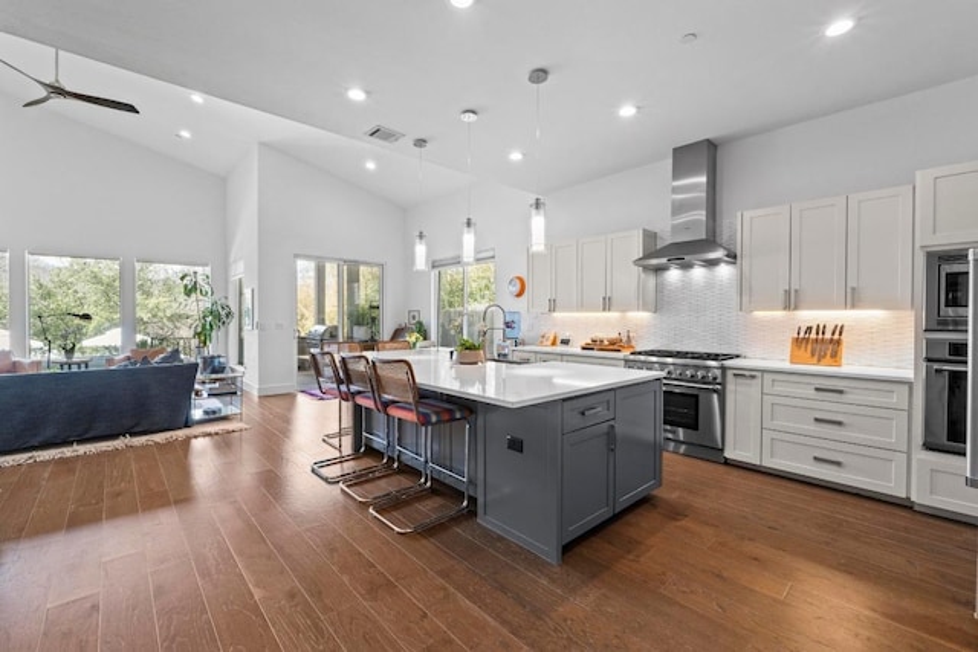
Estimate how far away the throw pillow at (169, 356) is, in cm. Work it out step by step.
Endpoints: (152, 363), (183, 360)
True span ≈ 32.8 cm
Apparent span = sqrt((183 - 152)^2 + (363 - 360)^2) = 31 px
Focal length ≈ 430 px
Depth = focal length * true span / apparent span = 430 * 32.8 / 31 = 455.0 cm
